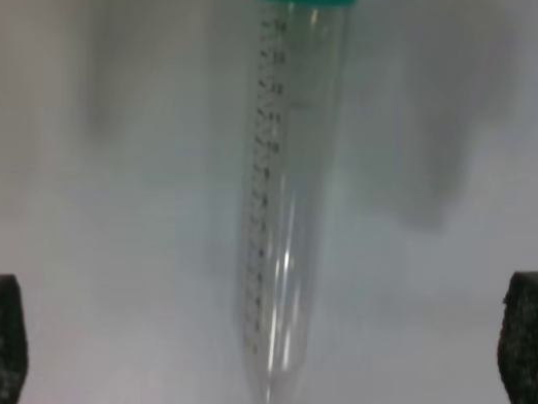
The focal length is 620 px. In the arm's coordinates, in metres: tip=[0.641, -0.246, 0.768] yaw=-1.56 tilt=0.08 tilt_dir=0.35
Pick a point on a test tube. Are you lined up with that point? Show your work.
Test tube: at (294, 188)
Where the gripper would land: (261, 239)
Offset right in the picture ~ 0.008 m
Offset up in the picture ~ 0.014 m
Picture right, in the arm's axes = (cos(yaw), sin(yaw)) = (cos(-1.56), sin(-1.56)) = (0.011, -1.000)
Picture up, in the arm's axes = (-sin(yaw), cos(yaw)) = (1.000, 0.011)
Move = offset right * picture right + offset up * picture up = 0.008 * (0.011, -1.000) + 0.014 * (1.000, 0.011) = (0.014, -0.008) m
Target = tip + move = (0.641, -0.246) + (0.014, -0.008) = (0.655, -0.254) m
Length of the move = sqrt(0.014**2 + (-0.008)**2) = 0.016 m
Lined up (within 0.02 m)? 0.016 < 0.02, so yes
